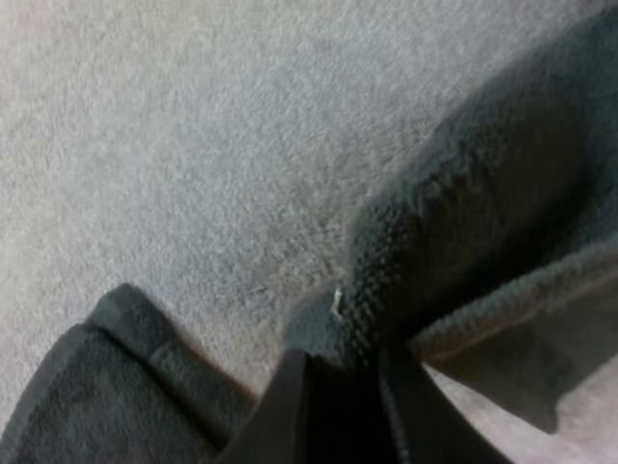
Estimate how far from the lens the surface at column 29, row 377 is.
0.395 metres
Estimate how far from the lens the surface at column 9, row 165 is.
0.389 metres
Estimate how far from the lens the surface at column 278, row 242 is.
0.334 metres
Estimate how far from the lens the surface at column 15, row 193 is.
0.389 metres
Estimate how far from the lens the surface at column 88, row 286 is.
0.376 metres
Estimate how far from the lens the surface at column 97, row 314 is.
0.350 metres
